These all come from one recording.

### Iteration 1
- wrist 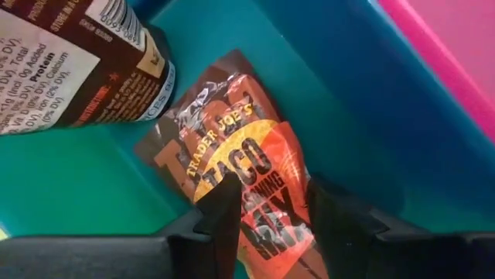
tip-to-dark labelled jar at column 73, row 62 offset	Left: 64 millimetres, up: 52 millimetres, back: 16 millimetres.
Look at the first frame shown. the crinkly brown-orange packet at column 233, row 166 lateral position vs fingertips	Left: 18 millimetres.

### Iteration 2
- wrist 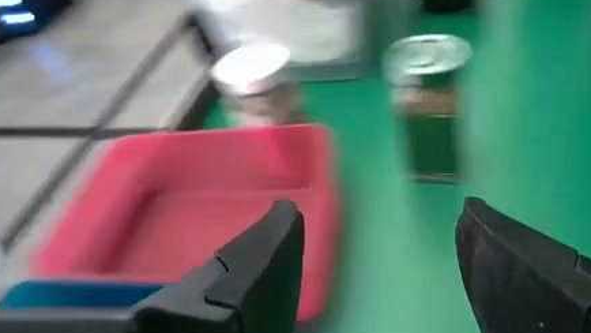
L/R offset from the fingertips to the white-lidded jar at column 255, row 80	Left: 68 millimetres.

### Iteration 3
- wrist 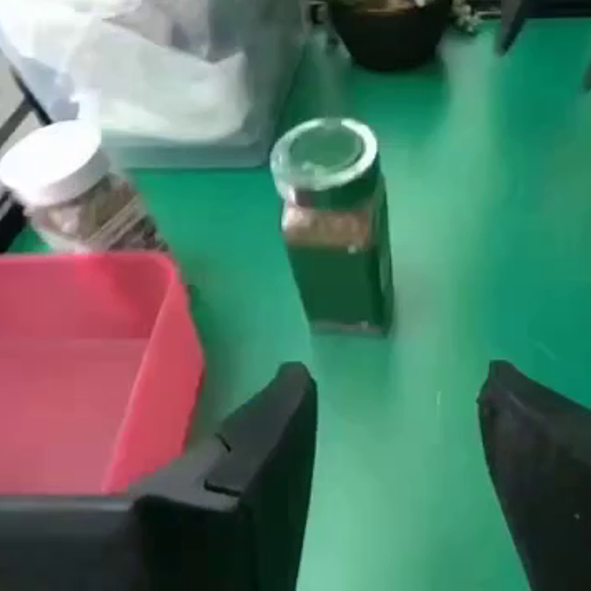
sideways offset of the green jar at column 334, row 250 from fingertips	Left: 16 millimetres.

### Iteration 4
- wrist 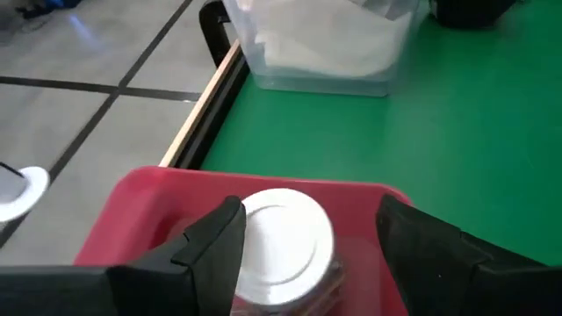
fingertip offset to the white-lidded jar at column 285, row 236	Left: 9 millimetres, down: 5 millimetres, back: 11 millimetres.
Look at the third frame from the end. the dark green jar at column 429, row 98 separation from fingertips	189 millimetres.
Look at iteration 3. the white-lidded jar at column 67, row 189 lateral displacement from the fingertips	Left: 131 millimetres.
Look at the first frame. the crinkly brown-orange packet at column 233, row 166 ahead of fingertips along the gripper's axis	5 millimetres.
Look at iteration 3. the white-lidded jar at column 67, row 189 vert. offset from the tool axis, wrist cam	Up: 20 millimetres.
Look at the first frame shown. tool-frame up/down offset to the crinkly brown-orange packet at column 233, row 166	Up: 7 millimetres.
